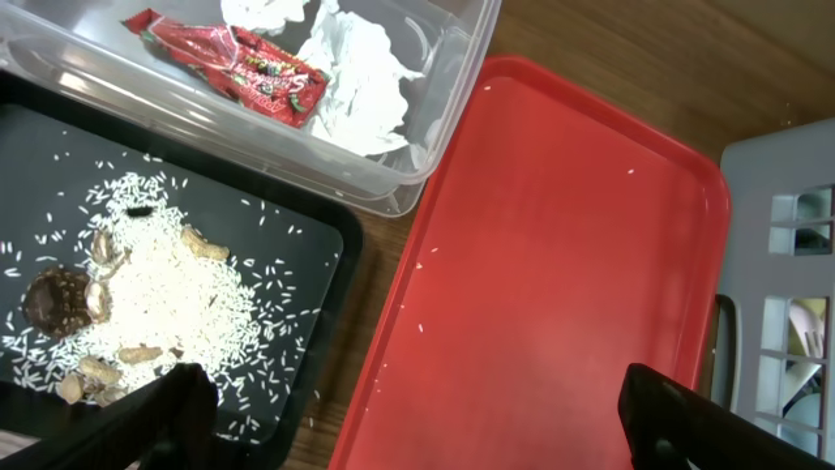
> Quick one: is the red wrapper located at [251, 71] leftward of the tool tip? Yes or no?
yes
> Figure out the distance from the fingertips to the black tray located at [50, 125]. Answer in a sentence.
The distance from the fingertips to the black tray located at [50, 125] is 325 mm.
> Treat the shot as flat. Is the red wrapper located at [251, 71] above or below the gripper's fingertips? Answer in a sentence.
In the shot, the red wrapper located at [251, 71] is above the gripper's fingertips.
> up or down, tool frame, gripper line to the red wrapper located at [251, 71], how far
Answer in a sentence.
On the wrist cam picture, the red wrapper located at [251, 71] is away from where the fingers aim, vertically, by 45 mm up.
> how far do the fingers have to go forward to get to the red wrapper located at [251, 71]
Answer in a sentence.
In the pointing direction, the distance still to close between the jaws and the red wrapper located at [251, 71] is 252 mm.
